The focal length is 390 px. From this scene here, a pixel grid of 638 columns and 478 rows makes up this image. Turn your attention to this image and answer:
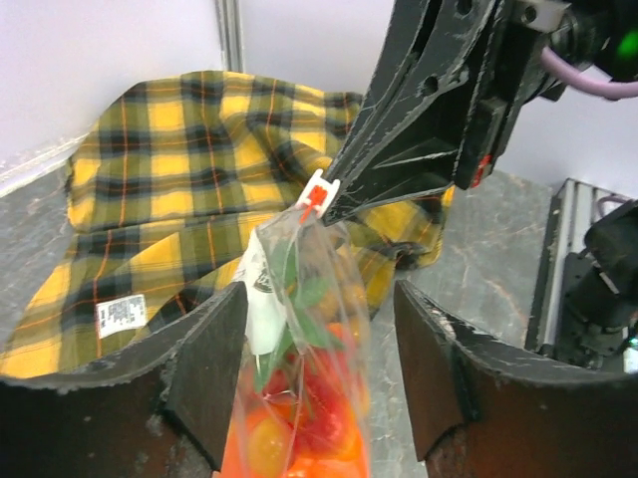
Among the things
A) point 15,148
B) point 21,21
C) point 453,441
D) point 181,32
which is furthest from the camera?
point 181,32

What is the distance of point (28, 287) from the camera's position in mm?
441

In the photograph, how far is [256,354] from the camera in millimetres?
158

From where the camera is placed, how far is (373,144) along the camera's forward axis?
183 mm

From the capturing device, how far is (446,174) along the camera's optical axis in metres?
0.21

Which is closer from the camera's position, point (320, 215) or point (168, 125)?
point (320, 215)

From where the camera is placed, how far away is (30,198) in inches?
21.49

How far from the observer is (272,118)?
63.0 cm

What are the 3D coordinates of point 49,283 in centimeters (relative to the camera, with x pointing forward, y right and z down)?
(44.4, -31.8, 5.2)

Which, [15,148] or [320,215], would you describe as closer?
[320,215]

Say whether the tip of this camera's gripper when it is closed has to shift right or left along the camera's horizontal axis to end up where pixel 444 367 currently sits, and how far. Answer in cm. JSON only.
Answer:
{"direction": "right", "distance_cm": 2.9}

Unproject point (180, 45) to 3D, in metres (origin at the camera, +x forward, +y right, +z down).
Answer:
(0.758, -0.284, -0.380)

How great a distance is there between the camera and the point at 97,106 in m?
0.65

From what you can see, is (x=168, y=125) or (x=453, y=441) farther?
(x=168, y=125)

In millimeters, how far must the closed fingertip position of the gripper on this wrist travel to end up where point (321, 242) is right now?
37

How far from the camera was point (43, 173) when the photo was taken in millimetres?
584

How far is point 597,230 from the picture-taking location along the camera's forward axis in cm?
40.9

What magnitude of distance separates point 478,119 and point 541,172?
599mm

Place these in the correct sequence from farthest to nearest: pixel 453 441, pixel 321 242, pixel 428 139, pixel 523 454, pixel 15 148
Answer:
pixel 15 148 → pixel 428 139 → pixel 321 242 → pixel 453 441 → pixel 523 454

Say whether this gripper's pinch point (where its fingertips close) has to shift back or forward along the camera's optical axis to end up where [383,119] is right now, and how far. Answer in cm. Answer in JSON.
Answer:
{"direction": "forward", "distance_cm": 3.3}

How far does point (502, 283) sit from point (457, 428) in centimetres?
47.5

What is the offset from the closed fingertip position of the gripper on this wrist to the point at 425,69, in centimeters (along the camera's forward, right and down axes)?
(2.1, 4.7, -9.4)

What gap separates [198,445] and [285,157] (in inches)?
20.40

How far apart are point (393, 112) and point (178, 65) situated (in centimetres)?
73.5

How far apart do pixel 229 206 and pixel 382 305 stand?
10.23 inches

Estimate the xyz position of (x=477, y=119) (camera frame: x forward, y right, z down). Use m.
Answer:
(0.188, 0.074, -0.058)

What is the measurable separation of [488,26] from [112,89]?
27.06 inches
